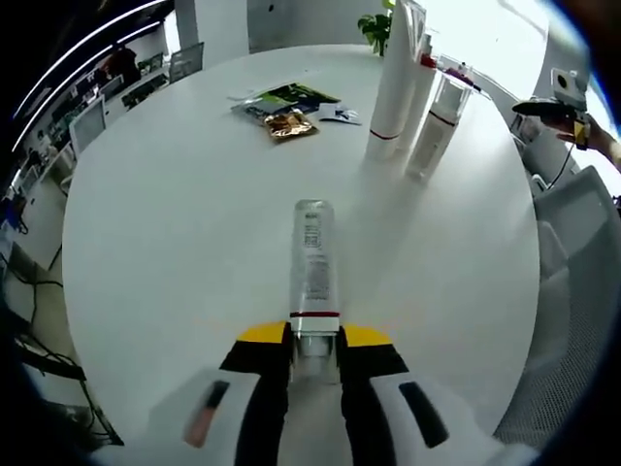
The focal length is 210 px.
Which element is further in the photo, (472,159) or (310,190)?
(472,159)

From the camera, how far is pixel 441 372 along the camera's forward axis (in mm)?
106

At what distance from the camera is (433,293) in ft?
0.459

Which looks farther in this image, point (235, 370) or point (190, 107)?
point (190, 107)

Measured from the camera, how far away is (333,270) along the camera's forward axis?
0.121m

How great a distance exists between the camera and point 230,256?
0.503ft

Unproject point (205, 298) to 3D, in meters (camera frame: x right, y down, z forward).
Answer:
(-0.083, 0.049, 0.134)

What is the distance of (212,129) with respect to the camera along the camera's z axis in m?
0.255

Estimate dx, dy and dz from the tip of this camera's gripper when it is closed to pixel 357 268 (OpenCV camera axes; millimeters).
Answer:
(35, -24, 27)

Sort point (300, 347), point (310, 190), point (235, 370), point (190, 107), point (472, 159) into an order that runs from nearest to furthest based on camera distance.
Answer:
point (235, 370)
point (300, 347)
point (310, 190)
point (472, 159)
point (190, 107)

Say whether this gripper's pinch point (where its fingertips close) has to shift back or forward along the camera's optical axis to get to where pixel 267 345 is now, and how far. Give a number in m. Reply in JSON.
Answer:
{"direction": "back", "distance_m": 0.041}

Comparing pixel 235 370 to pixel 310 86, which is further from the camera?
pixel 310 86

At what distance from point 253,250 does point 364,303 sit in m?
0.093

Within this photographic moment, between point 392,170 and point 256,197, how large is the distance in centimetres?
14.9

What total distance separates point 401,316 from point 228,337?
125 mm

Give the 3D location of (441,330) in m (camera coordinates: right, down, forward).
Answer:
(0.099, 0.076, 0.124)

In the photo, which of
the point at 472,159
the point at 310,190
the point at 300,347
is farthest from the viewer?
the point at 472,159

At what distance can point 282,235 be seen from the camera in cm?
16.4

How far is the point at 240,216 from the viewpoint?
0.567 feet

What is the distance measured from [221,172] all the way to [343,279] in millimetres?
169

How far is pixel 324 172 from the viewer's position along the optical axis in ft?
0.667

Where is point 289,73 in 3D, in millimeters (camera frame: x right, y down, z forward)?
(-64, -418, 413)

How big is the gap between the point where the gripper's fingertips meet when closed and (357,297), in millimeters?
37

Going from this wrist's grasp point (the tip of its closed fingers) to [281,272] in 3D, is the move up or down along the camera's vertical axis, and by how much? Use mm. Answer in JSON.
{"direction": "up", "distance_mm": 22}

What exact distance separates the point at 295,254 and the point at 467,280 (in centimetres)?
15.5

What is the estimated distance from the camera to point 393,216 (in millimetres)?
178

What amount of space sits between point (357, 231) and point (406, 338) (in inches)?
3.71
